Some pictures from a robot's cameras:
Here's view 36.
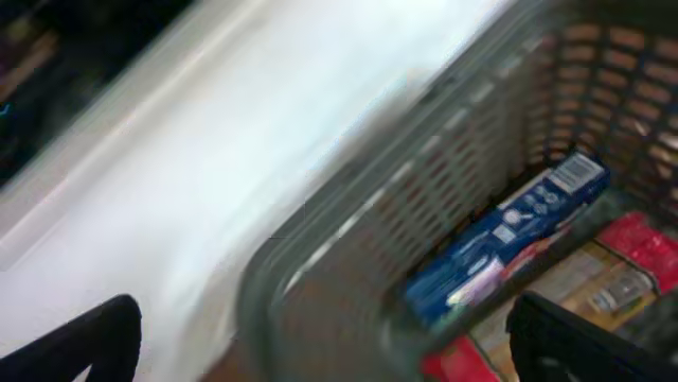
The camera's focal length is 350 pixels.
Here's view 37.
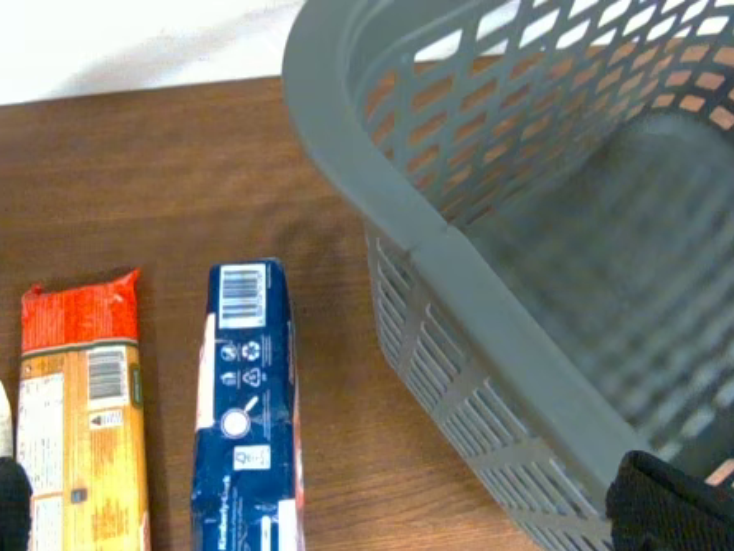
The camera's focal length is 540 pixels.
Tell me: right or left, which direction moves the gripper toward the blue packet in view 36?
right
